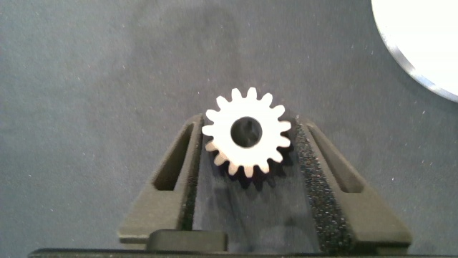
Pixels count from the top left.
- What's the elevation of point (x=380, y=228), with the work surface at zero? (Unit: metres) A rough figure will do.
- Its height is 0.07 meters.
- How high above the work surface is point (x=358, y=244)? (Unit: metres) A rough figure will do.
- It's 0.07 meters up.
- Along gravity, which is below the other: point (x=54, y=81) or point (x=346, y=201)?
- Point (x=54, y=81) is lower.
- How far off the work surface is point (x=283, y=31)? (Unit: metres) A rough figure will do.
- It's 0.00 meters up.
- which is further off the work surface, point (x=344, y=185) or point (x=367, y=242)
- It's point (x=367, y=242).
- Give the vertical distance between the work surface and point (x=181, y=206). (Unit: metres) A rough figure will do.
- Its height is 0.07 meters.
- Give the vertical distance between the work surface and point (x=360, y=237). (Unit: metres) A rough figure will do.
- Its height is 0.07 meters.
